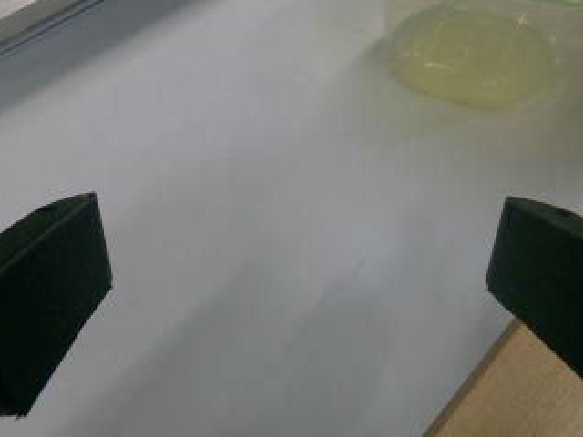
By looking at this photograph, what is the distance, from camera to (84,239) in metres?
0.080

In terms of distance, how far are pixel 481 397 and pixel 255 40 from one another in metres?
0.178

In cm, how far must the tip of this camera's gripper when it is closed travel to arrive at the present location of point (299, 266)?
2.6

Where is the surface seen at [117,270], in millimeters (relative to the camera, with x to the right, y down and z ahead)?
(-60, 18, 134)

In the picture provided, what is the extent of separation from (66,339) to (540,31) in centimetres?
23.1

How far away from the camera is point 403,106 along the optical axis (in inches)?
6.74

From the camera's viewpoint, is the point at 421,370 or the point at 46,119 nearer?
the point at 421,370

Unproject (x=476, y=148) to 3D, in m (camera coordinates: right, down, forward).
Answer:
(0.073, -0.028, 0.159)

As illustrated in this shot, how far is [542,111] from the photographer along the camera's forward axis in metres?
0.168

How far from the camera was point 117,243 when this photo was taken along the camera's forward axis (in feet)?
0.457

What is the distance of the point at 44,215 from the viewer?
76 mm

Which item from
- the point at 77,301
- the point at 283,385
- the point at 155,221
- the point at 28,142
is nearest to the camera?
the point at 77,301

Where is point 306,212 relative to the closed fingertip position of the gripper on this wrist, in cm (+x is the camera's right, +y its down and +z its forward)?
(0.1, -0.4, 3.3)

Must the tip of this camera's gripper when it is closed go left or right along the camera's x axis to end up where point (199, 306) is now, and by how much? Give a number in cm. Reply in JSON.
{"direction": "left", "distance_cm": 3.4}

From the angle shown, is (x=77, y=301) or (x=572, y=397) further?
(x=572, y=397)

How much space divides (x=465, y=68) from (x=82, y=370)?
19.4 cm

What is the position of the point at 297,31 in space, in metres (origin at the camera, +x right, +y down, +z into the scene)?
(0.003, -0.094, 0.198)

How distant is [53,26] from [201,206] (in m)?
0.145

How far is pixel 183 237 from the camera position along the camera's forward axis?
14.0 cm

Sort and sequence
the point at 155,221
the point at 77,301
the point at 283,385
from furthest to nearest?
the point at 155,221
the point at 283,385
the point at 77,301

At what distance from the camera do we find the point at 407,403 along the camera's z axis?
11.3 centimetres

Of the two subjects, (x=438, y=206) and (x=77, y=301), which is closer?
(x=77, y=301)

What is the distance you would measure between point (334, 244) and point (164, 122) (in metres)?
0.091

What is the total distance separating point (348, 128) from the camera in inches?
6.52

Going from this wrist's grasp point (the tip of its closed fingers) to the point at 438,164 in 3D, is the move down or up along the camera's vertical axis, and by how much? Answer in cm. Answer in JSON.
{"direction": "up", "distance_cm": 2.3}

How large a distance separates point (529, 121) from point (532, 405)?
0.355 ft

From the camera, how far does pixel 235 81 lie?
181 millimetres
